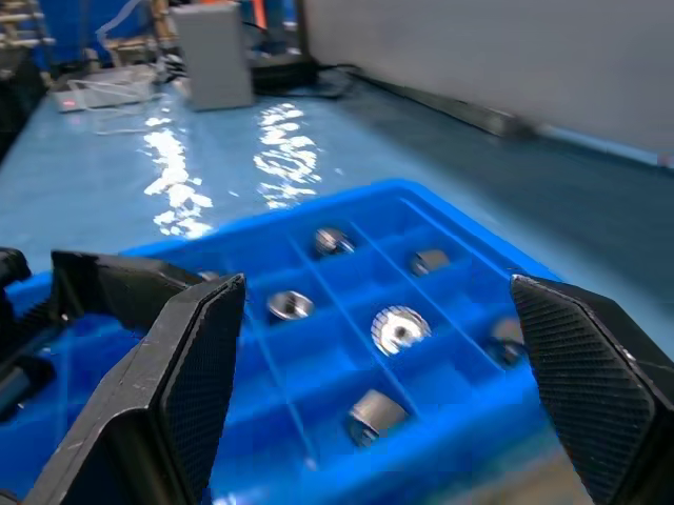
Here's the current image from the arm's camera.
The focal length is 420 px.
* **the toothed silver roller at column 398, row 326 width (inches):** 1.3
* **the toothed silver roller at column 398, row 326 camera range (inches):** 10.2
